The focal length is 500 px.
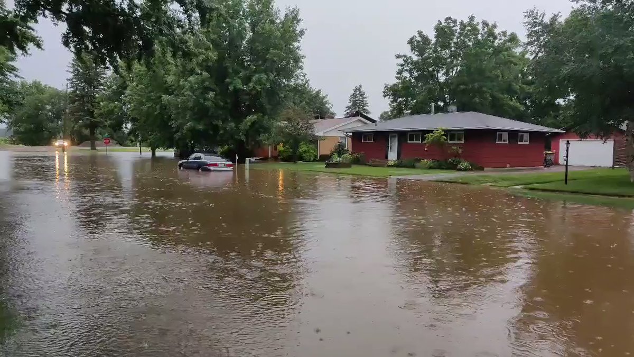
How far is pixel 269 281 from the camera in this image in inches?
268

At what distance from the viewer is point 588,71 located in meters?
18.6

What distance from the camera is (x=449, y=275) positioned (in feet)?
23.5

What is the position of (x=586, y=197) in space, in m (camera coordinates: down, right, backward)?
(0.66, 9.43, -17.53)

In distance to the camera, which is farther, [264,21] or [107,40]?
[264,21]

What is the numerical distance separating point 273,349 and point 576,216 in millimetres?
11228

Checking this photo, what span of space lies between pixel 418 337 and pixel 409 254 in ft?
12.0

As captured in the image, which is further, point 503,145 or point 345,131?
point 345,131

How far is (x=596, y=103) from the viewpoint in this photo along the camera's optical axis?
66.0ft

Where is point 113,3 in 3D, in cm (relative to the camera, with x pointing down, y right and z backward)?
(-515, -600, -1482)

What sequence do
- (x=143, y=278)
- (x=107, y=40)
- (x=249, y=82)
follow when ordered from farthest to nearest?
(x=249, y=82), (x=107, y=40), (x=143, y=278)

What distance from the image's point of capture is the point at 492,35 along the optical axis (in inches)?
2002

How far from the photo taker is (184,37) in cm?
1616

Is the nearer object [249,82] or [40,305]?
[40,305]

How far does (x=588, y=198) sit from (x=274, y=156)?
33.0 metres

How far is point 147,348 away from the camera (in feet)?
14.9

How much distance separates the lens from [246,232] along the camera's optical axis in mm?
10320

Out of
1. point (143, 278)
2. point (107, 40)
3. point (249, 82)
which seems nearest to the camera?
point (143, 278)

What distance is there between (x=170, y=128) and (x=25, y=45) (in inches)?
1197

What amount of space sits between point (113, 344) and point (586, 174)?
27922mm

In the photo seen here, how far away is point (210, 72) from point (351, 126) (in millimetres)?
14641

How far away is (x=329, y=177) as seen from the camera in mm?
26984

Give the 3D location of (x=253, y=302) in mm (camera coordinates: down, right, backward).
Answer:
(1452, -738, -5867)
